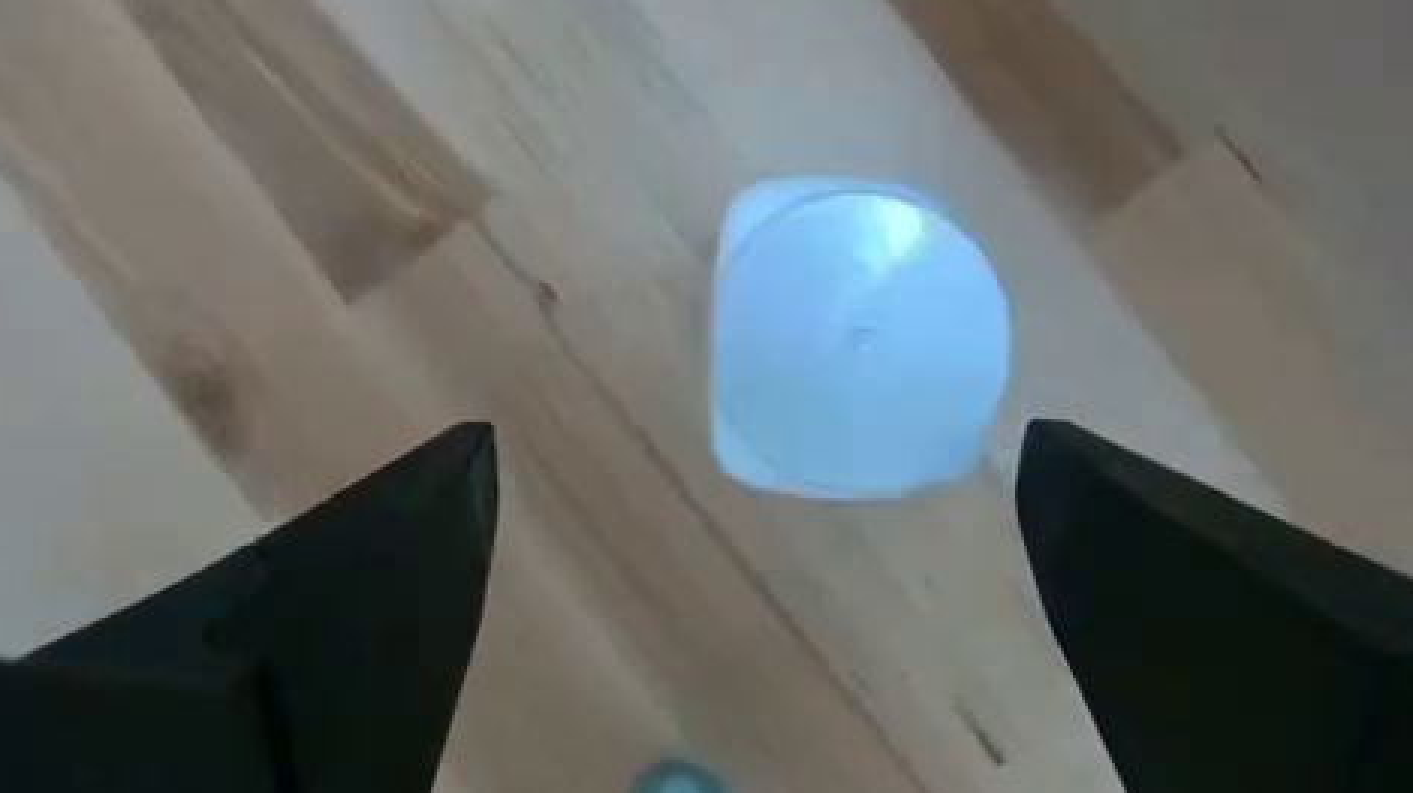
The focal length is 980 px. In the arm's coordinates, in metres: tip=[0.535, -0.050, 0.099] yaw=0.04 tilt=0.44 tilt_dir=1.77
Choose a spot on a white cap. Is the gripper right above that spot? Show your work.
White cap: at (857, 290)
Where the gripper would land: (765, 455)
Offset right in the picture: about 0.012 m
Offset up in the picture: about 0.022 m
Picture right, in the arm's axes = (cos(yaw), sin(yaw)) = (cos(0.04), sin(0.04)) = (0.999, 0.040)
Picture up, in the arm's axes = (-sin(yaw), cos(yaw)) = (-0.040, 0.999)
Move = offset right * picture right + offset up * picture up = 0.012 * (0.999, 0.040) + 0.022 * (-0.040, 0.999) = (0.011, 0.022) m
Goal = tip + move = (0.535, -0.050) + (0.011, 0.022) = (0.546, -0.028) m
Distance to move = sqrt(0.011^2 + 0.022^2) = 0.025 m
Lined up (within 0.02 m)? 0.025 >= 0.02, so no
